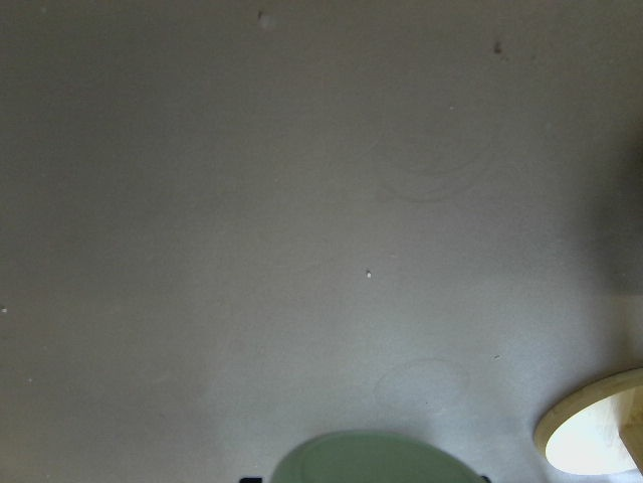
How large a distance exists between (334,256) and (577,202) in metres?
0.129

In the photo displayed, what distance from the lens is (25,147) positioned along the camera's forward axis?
0.654 ft

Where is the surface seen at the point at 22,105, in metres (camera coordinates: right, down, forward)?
(-0.122, -0.055, 0.188)

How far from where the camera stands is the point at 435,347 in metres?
0.307

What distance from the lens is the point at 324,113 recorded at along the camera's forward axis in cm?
20.0

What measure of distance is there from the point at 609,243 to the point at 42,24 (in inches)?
11.41

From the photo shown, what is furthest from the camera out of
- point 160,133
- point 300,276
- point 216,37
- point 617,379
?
point 617,379

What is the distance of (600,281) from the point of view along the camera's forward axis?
278 millimetres

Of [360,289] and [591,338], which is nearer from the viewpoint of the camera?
[360,289]

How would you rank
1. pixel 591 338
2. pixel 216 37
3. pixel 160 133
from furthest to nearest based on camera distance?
pixel 591 338
pixel 160 133
pixel 216 37

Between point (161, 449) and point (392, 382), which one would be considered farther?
point (161, 449)

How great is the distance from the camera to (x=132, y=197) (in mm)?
219

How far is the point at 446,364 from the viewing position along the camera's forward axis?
1.046 ft

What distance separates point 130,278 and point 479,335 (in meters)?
0.216

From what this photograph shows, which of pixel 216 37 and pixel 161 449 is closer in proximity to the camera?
pixel 216 37

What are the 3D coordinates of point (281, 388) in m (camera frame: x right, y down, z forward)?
(-0.028, 0.103, 0.323)

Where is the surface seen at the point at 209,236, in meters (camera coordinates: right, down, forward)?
(-0.058, -0.002, 0.237)

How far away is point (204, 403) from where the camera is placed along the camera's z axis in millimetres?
327

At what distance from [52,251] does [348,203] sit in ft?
0.496

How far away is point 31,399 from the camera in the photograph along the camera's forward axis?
0.311m

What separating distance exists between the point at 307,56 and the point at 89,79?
0.087 m

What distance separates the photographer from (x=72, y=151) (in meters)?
0.202

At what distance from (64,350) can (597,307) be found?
13.06 inches
